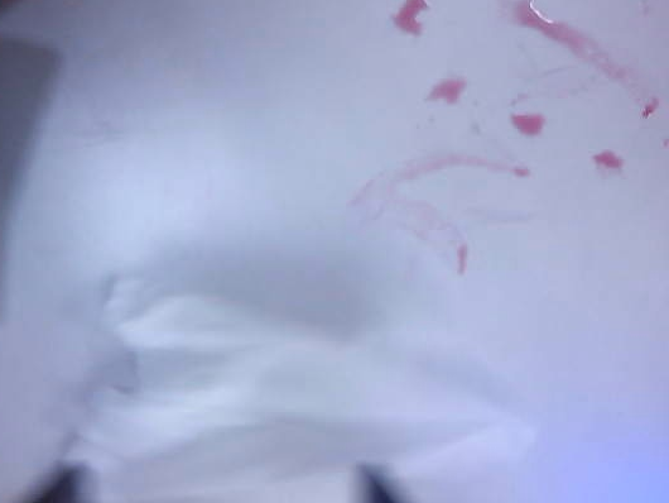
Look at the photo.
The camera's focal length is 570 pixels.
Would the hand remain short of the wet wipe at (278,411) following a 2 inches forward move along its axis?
Yes.
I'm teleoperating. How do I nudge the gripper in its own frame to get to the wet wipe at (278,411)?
Right: 0.4 inches, then down: 4.1 inches, then forward: 4.6 inches.
